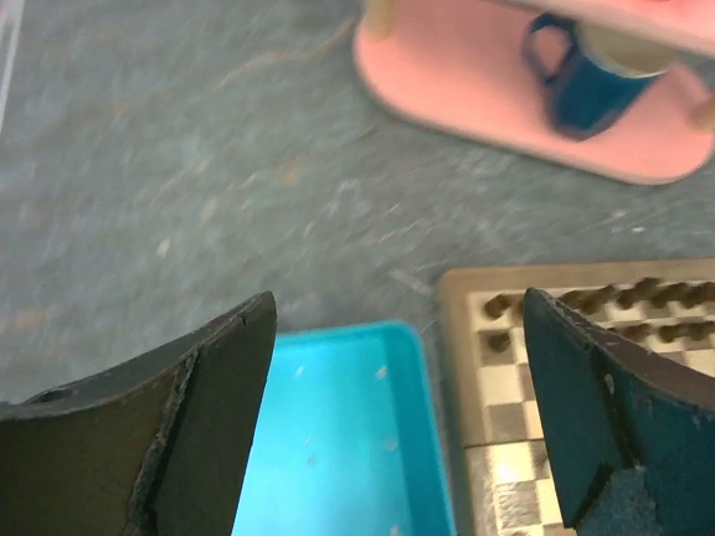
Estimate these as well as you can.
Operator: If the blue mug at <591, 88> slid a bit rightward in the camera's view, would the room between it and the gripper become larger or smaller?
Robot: larger
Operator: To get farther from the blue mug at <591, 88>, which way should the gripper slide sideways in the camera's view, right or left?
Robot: left
